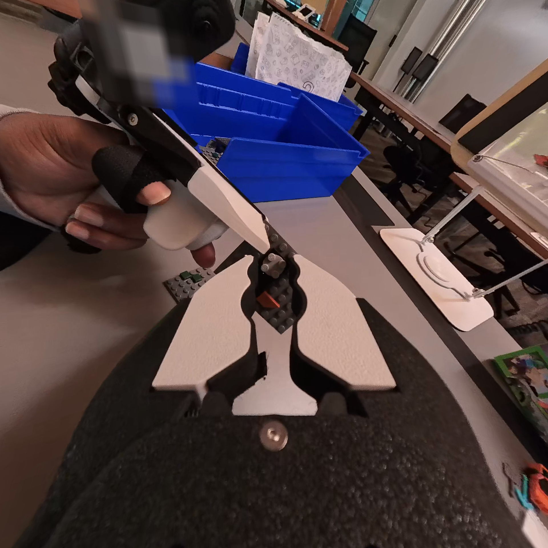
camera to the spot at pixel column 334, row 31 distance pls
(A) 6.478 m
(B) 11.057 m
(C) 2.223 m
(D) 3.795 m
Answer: (D) 3.795 m
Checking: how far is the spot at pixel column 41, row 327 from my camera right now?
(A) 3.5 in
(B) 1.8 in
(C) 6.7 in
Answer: (C) 6.7 in
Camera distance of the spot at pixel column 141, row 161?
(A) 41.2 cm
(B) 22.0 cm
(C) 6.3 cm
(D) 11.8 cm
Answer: (D) 11.8 cm
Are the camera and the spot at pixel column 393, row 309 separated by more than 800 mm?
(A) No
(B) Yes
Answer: (A) No
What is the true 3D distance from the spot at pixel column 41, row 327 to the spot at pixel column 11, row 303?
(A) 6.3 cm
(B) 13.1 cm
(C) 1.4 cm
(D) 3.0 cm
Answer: (D) 3.0 cm
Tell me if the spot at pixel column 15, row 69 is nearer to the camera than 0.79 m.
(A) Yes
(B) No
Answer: (A) Yes
